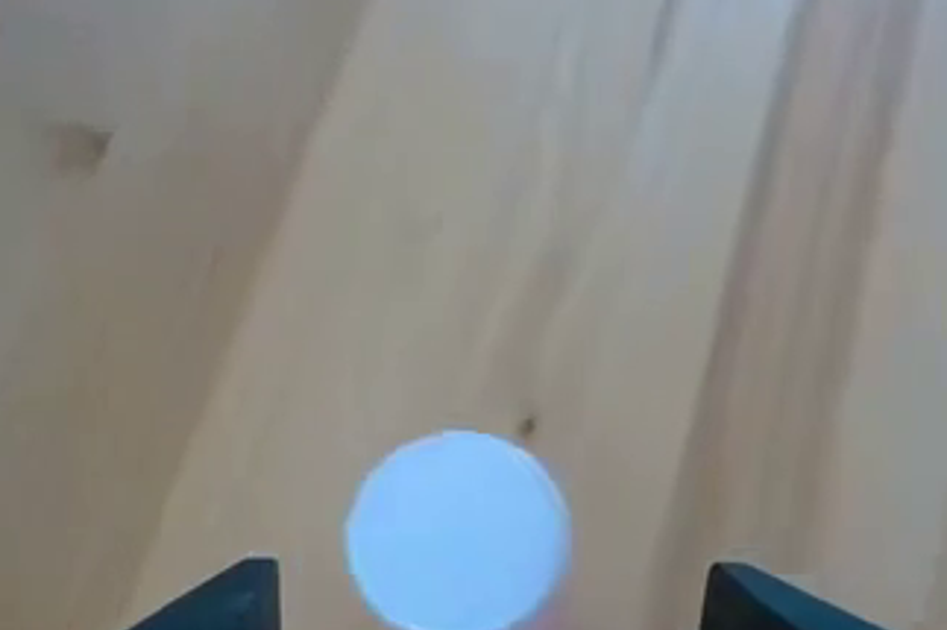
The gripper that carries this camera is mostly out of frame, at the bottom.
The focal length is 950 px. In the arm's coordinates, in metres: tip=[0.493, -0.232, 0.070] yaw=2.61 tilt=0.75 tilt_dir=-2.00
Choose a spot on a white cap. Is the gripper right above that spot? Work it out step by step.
White cap: at (458, 528)
Spot straight below the gripper: (493, 623)
Error right in the image ~ -0.004 m
Error up in the image ~ 0.011 m
Image right, in the arm's axes = (cos(yaw), sin(yaw)) = (cos(2.61), sin(2.61)) = (-0.862, 0.507)
Image up, in the arm's axes = (-sin(yaw), cos(yaw)) = (-0.507, -0.862)
Move = error right * image right + error up * image up = -0.004 * (-0.862, 0.507) + 0.011 * (-0.507, -0.862) = (-0.002, -0.012) m
Goal = tip + move = (0.493, -0.232) + (-0.002, -0.012) = (0.491, -0.244) m
Distance to move = sqrt((-0.002)**2 + (-0.012)**2) = 0.012 m
Lined up (within 0.02 m)? 0.012 < 0.02, so yes
